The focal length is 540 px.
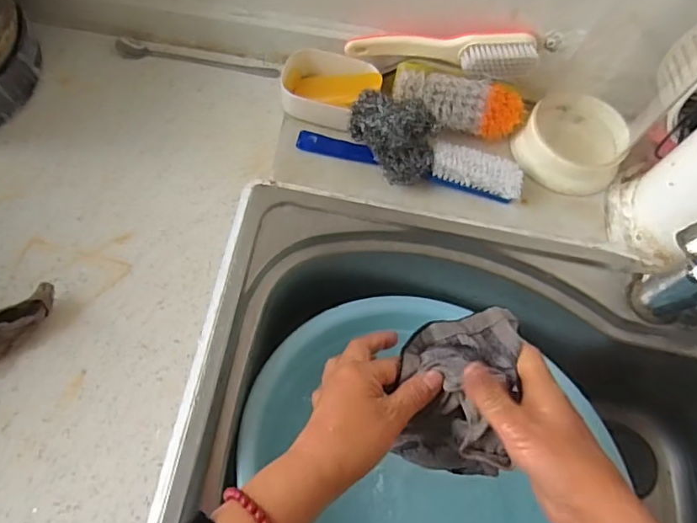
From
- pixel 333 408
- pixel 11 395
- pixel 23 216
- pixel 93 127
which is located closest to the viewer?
pixel 333 408

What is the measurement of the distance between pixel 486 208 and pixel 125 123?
0.40m

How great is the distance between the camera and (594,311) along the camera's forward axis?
56.1 cm

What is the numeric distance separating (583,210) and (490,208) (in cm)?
9.7

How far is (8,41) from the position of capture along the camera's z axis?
0.51 meters

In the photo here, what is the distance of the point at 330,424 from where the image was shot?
37.0 centimetres

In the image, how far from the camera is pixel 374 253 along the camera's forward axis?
0.56m

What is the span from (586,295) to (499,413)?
8.82 inches

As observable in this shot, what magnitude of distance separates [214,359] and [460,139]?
353 millimetres

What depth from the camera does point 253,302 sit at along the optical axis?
1.669 ft

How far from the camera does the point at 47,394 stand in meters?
0.44

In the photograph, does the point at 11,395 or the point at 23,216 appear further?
the point at 23,216

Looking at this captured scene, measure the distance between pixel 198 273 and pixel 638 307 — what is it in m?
0.42

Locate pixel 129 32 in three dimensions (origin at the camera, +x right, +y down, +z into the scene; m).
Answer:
(-0.266, -0.279, 0.608)

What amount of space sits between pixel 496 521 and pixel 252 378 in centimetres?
28.9

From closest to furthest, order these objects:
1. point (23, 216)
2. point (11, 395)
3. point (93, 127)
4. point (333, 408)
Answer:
point (333, 408) < point (11, 395) < point (23, 216) < point (93, 127)

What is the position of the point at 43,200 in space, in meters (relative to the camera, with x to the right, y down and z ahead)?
(-0.312, -0.063, 0.508)

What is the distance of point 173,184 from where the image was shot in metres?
0.54

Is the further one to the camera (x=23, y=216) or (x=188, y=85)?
(x=188, y=85)

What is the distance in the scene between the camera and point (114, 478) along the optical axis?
16.63 inches

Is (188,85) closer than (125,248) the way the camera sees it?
No

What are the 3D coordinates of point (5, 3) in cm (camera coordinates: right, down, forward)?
(-34.5, -26.0, 48.5)

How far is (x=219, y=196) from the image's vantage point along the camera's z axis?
0.54 meters
